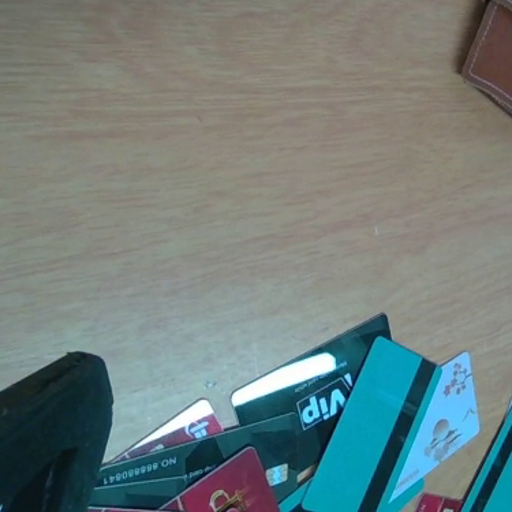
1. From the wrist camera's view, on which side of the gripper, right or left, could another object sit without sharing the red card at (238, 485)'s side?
right
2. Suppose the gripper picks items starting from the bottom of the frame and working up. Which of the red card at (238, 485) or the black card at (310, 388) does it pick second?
the black card
